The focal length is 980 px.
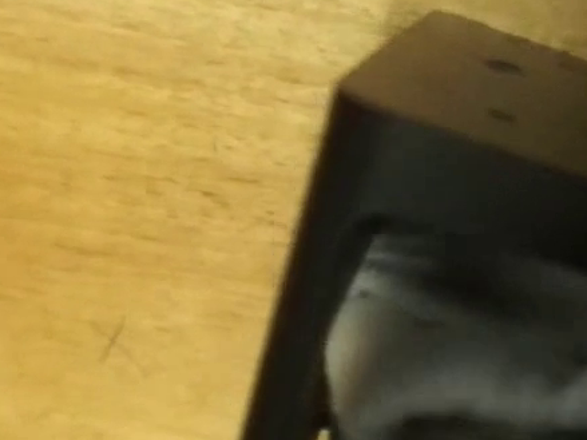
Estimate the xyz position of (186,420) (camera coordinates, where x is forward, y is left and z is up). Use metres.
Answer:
(0.268, 0.027, -0.053)

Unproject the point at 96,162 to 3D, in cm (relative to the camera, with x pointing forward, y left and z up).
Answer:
(25.3, 4.5, 1.3)

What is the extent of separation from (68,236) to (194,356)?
4.2cm

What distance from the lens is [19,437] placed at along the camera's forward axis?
11.00 inches

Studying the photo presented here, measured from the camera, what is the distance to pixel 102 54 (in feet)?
0.81

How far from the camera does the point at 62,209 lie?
0.26m

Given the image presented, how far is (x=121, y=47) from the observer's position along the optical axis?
244 millimetres

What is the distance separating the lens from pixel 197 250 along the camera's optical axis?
0.25 metres

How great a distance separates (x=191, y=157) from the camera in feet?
0.81

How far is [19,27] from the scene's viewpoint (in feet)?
0.81

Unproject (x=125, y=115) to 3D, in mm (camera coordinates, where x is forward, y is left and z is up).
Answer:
(249, 38, 24)

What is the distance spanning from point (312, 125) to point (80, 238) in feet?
0.21

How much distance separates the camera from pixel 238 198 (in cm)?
24.8

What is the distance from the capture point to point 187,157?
0.25 m
